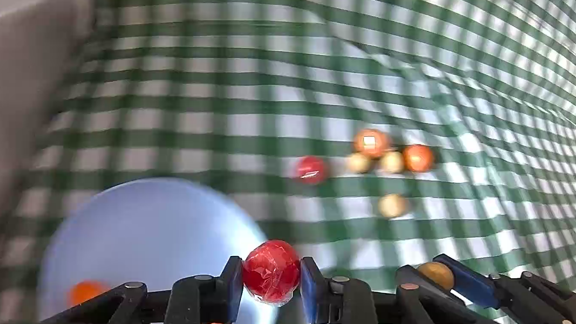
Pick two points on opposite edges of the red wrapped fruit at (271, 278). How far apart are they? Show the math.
True size: about 3.0 cm
Endpoints: (271, 240), (271, 304)
Apparent size = 304 - 240 = 64 px
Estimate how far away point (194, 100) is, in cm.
37.9
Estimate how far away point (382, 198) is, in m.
0.345
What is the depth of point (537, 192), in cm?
42.1
